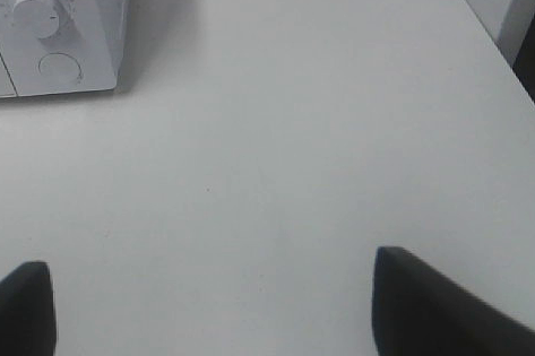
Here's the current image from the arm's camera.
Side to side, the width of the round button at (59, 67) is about 35 mm.
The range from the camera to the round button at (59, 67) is 498 mm.
